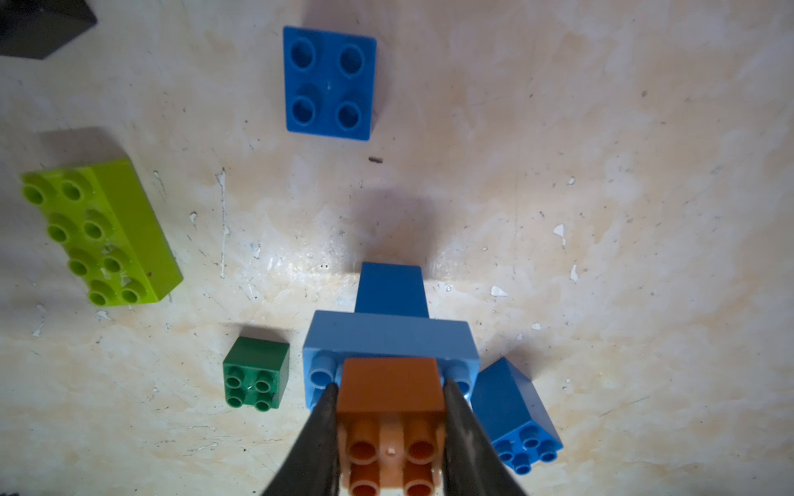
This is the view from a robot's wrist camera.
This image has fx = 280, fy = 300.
[request] Sideways and up-down adjustment to point the claw at the lime oblong brick at 103,232?
[reply] Just 12.2 centimetres left and 3.7 centimetres up.
[request] Specify the displacement of the fingertips to the base blue brick at 391,288, resolved along the gripper's left-right, up-down and forward-back axes.
[reply] Estimate: 0.1 centimetres right, 0.7 centimetres up and 4.8 centimetres forward.
[request] In this picture, the dark green square brick at 255,372 is left of the gripper or right?
[reply] I'd say left.
[request] need to line up on the light blue oblong brick at 388,333, how much each way
[reply] Move the gripper 0.0 centimetres left and 1.1 centimetres up.
[request] tool tip to the orange-brown brick at 388,451, distance please
[reply] I estimate 1.7 centimetres.
